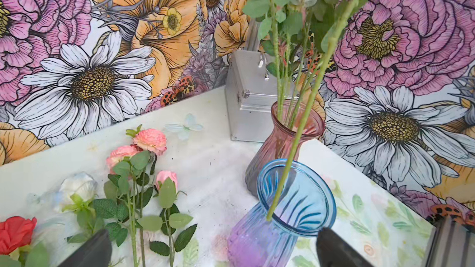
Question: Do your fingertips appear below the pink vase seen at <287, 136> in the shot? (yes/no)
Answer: Yes

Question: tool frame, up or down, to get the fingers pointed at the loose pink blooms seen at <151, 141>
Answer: Down

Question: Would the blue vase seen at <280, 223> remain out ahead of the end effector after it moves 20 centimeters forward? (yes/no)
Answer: No

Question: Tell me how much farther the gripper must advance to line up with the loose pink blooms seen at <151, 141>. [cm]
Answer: Around 35 centimeters

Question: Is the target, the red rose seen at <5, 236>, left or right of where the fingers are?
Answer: Left

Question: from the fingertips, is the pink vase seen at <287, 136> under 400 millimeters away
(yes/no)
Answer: Yes

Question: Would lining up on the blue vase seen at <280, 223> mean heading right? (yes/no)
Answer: Yes

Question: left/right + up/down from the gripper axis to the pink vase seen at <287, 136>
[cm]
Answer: Right 13 centimeters, then down 10 centimeters

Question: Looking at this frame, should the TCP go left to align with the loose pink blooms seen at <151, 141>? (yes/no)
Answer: Yes

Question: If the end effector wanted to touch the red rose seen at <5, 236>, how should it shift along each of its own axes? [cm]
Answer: Left 34 centimeters, then down 22 centimeters, then forward 16 centimeters

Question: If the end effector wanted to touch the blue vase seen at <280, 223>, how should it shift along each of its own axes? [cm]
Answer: Right 7 centimeters, then down 11 centimeters, then forward 10 centimeters

